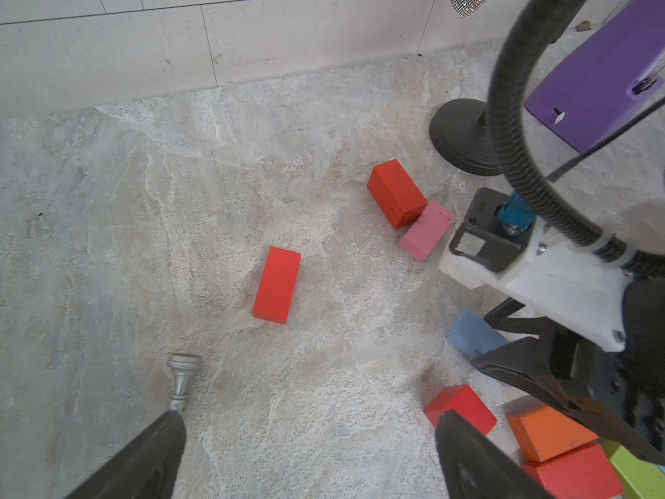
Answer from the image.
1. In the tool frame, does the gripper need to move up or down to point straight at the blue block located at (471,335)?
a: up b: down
b
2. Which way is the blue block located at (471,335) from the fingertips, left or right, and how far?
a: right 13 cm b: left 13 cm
a
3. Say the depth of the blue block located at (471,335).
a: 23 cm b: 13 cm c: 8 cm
a
